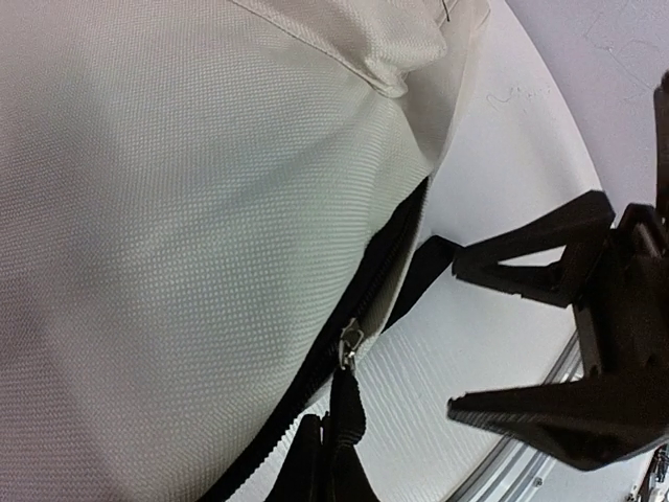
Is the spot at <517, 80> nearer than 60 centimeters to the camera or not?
Yes.
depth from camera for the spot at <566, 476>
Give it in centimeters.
31.1 centimeters.
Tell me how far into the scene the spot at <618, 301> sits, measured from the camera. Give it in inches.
5.0 inches.
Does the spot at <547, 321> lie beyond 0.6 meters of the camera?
No.
